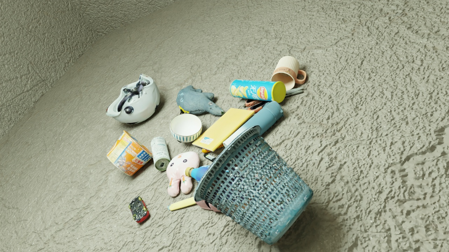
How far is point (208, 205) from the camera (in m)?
0.860
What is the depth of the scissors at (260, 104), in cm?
112.5
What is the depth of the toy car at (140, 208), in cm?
102.2
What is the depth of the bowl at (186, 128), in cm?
117.7
